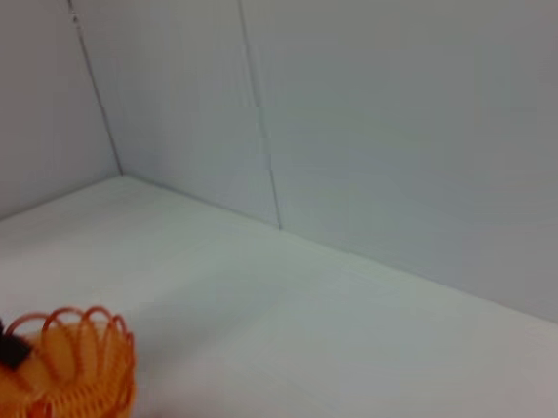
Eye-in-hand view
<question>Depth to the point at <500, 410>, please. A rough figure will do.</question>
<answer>37 cm</answer>
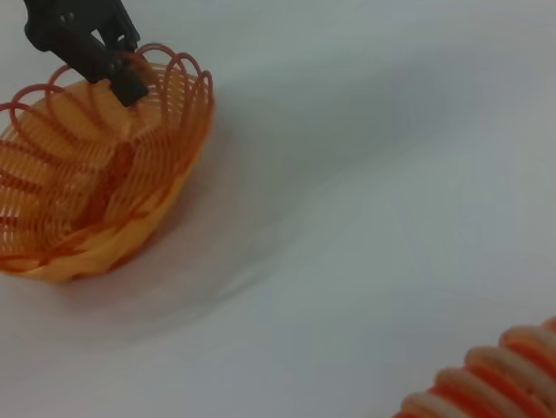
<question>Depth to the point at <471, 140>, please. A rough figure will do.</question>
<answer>42 cm</answer>
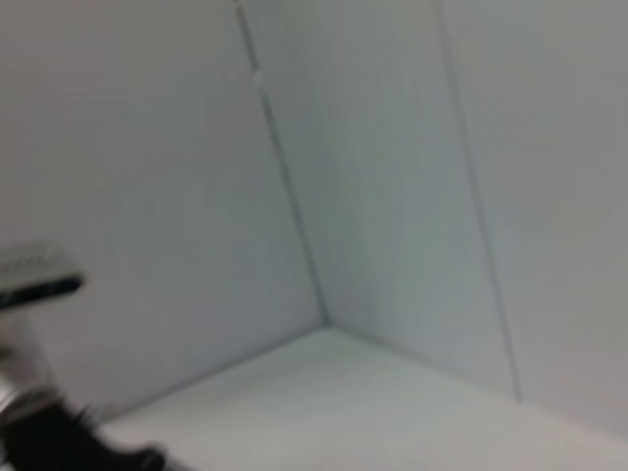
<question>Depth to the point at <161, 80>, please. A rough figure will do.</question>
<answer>79 cm</answer>
